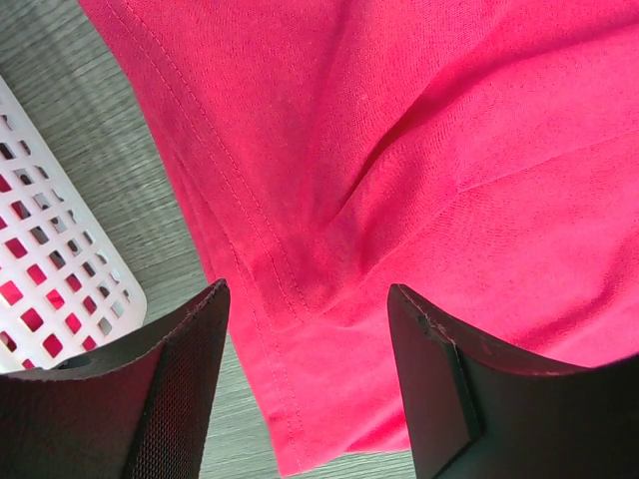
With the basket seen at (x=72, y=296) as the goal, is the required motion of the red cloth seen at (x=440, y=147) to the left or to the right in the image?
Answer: Left.
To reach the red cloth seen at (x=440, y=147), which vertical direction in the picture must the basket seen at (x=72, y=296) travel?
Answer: Up.
